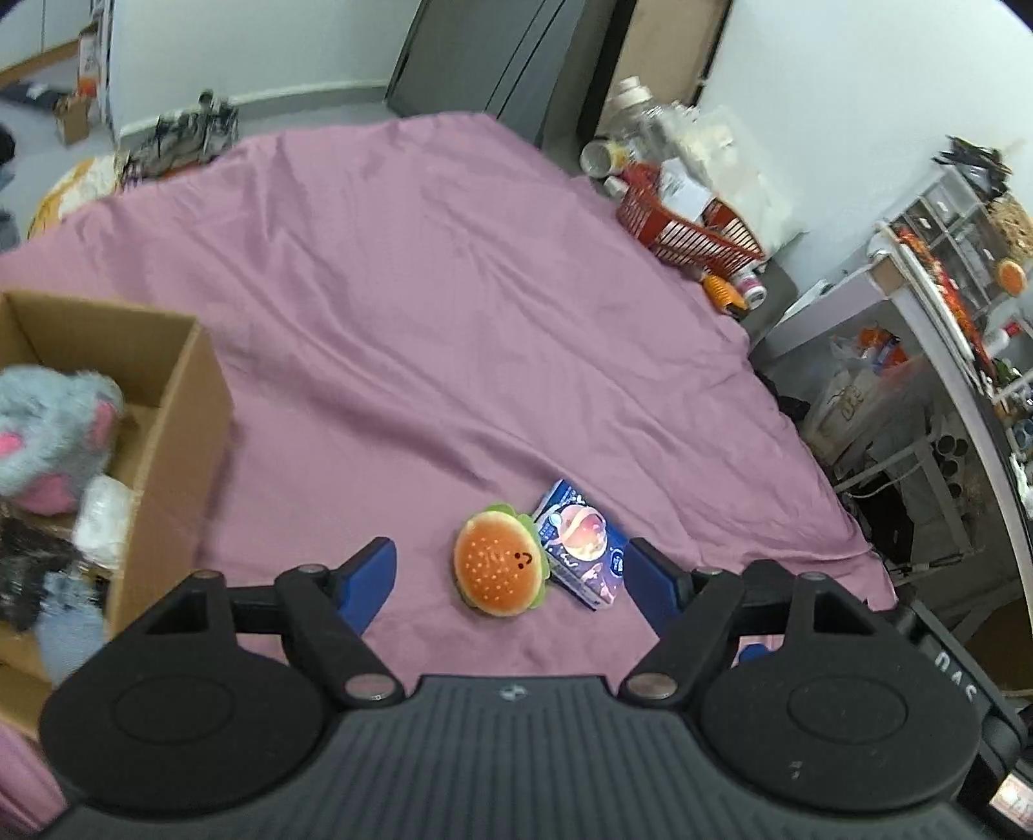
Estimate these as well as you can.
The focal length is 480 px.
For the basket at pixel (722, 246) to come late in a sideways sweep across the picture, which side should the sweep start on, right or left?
left
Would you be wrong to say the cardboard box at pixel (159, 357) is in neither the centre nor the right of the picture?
no
